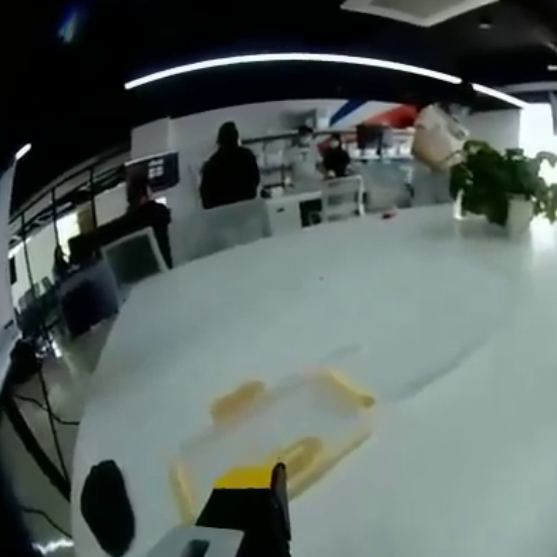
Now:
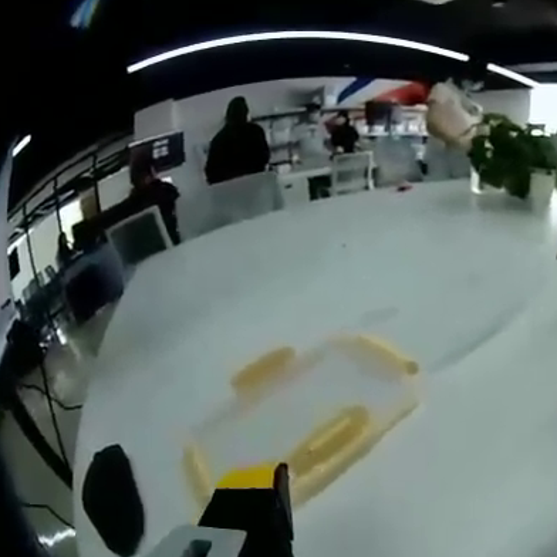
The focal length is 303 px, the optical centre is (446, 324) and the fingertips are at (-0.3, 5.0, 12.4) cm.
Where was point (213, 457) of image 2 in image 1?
[193, 477]
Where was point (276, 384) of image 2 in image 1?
[248, 414]
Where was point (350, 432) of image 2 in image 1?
[302, 460]
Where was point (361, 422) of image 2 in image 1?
[313, 451]
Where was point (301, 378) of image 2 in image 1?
[270, 410]
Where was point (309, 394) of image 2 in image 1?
[275, 424]
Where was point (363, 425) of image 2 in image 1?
[315, 454]
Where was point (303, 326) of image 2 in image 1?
[282, 355]
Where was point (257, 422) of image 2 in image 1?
[232, 447]
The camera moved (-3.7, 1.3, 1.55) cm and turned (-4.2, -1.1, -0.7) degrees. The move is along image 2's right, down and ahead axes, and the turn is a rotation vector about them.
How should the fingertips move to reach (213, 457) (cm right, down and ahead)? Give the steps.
Same point in image 1: (193, 477)
Lens distortion: too large to triangulate
Depth by eye ~ 15.9 cm
Right of the camera ~ -17.5 cm
Down from the camera ~ 10.0 cm
From the fingertips = (right, down, depth) - fingertips = (-17.5, 10.0, 15.9) - (-0.3, 5.0, 12.4) = (-17.2, 5.0, 3.5) cm
Between the fingers? no
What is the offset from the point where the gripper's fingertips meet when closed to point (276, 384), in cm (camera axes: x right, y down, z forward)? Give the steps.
Same point in image 1: (248, 414)
Lens distortion: too large to triangulate
Depth by eye ~ 22.6 cm
Right of the camera ~ -14.6 cm
Down from the camera ~ 5.2 cm
From the fingertips = (right, down, depth) - fingertips = (-14.6, 5.2, 22.6) - (-0.3, 5.0, 12.4) = (-14.3, 0.2, 10.2) cm
Between the fingers? no
